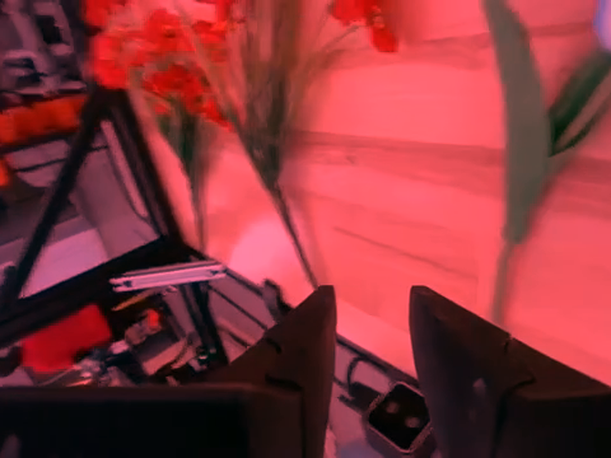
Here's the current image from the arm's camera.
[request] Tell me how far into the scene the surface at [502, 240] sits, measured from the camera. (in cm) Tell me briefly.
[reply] Roughly 19.1 cm.
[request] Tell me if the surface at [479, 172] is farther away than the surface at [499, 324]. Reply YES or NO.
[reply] NO.
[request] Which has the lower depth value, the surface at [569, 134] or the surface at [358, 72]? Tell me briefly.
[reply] The surface at [569, 134] is nearer.
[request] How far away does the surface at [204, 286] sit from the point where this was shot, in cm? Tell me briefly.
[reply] The camera is 61.5 cm from the surface at [204, 286].
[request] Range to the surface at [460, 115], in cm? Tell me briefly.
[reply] Looks like 18.0 cm.
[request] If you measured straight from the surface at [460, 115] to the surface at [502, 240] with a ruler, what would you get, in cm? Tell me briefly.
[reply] Roughly 6.2 cm in a straight line.
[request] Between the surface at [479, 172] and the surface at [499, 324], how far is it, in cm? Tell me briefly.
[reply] The distance is about 8.7 cm.
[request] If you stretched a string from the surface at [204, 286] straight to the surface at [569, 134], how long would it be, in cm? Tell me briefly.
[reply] I'd say 54.3 cm.
